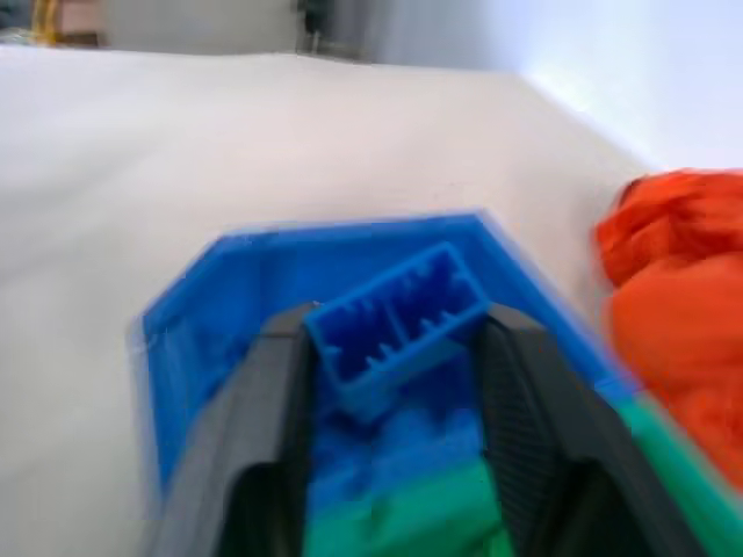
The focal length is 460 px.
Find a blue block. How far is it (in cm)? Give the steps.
Position in the image: (401, 324)
Endpoints: (327, 374), (481, 289)
Span in the image = √((481 - 327)² + (374 - 289)²) = 176 px
Real span ≈ 3.3 cm
Depth = focal length · real span / span in the image = 460 · 3.3 / 176 = 8.6 cm
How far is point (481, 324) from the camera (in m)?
0.089
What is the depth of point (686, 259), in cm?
32.1
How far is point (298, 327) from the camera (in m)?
0.081
